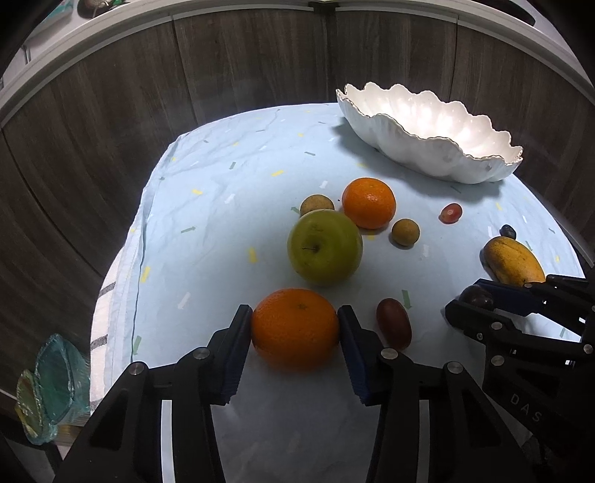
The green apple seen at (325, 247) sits 5.0 inches from the camera.
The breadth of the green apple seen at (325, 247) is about 1.8 inches.
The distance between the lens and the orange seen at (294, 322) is 3.8 inches.
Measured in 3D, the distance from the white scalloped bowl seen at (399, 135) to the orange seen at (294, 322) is 7.7 inches.
